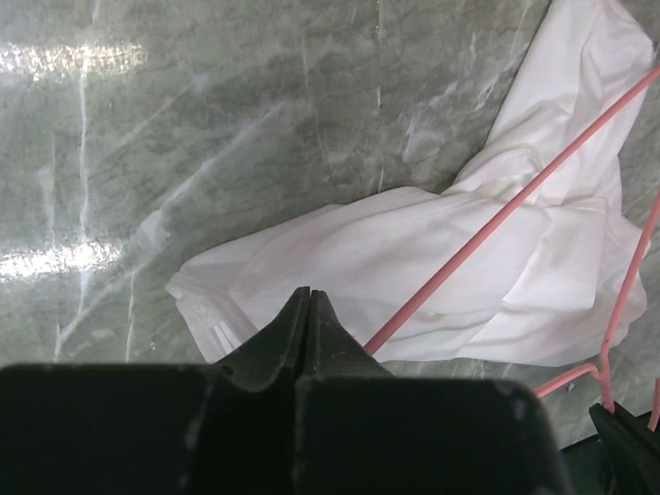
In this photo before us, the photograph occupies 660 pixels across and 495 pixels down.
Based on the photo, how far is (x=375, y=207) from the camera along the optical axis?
0.665 ft

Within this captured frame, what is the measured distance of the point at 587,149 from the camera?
9.28 inches

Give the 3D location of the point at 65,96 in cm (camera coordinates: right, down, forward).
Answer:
(-10.1, -5.9, 15.2)

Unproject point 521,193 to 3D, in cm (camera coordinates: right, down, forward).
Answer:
(10.3, -3.0, 21.4)

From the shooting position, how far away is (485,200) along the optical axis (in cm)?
20.9

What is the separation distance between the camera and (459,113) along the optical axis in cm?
21.2

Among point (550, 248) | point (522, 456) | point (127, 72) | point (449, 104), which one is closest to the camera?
point (522, 456)

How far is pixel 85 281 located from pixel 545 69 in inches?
9.96

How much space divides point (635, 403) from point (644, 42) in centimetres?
32.7

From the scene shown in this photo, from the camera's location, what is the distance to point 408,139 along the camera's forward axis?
208 millimetres

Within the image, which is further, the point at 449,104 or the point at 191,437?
the point at 449,104

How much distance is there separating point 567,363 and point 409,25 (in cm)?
27.0

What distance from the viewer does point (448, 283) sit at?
0.21 metres

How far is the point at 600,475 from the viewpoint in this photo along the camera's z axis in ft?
1.29

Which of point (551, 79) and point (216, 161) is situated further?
point (551, 79)

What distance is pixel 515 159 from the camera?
0.22 metres

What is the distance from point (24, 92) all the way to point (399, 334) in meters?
0.19
